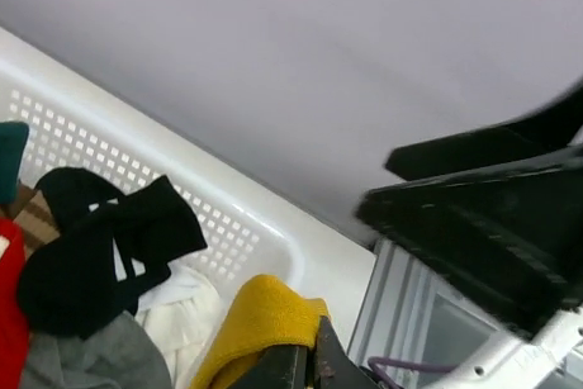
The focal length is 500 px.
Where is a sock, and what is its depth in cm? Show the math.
Pixel: (85, 278)
Edge pixels: (28, 320), (187, 207)
Size in pixels = sqrt((187 - 28)^2 + (320 - 207)^2) = 195 px
Real size ≈ 15.2 cm
Depth = focal length * real size / size in pixels = 500 * 15.2 / 195 = 39.0 cm
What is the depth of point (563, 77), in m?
0.456
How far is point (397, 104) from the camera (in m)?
0.531
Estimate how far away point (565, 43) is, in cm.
43.4
